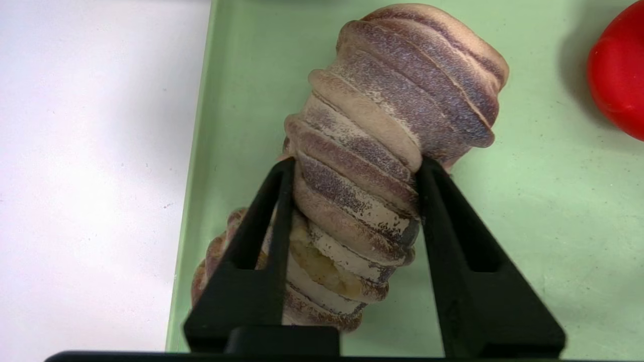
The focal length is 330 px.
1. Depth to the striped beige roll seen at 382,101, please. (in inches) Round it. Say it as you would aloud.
Four inches
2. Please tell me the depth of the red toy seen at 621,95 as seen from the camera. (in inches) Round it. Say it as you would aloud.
Four inches
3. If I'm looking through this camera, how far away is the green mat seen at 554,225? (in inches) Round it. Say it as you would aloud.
Five inches
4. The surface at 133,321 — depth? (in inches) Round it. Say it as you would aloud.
Seven inches
